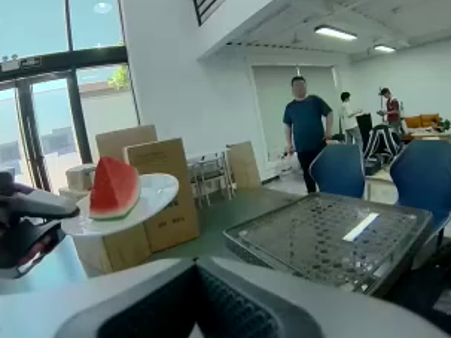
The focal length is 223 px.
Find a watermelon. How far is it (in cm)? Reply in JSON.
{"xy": [113, 186], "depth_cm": 24.4}
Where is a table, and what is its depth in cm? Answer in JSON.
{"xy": [329, 230], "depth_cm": 77.1}
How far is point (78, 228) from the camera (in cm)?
21.9
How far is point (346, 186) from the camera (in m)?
1.37
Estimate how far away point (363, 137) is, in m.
4.49
